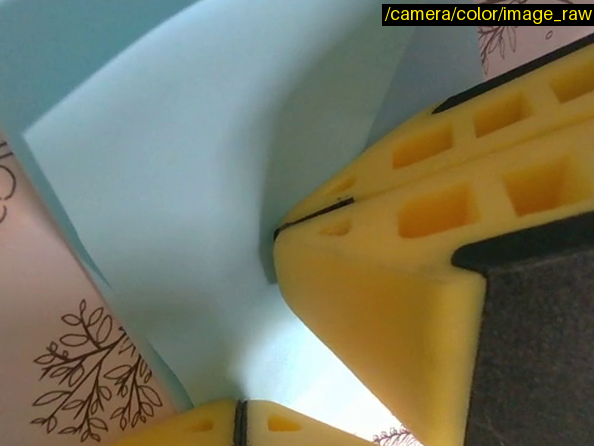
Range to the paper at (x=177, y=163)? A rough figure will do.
0.08 m
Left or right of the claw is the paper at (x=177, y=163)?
Left
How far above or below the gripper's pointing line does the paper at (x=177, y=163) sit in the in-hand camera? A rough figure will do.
0.05 m up
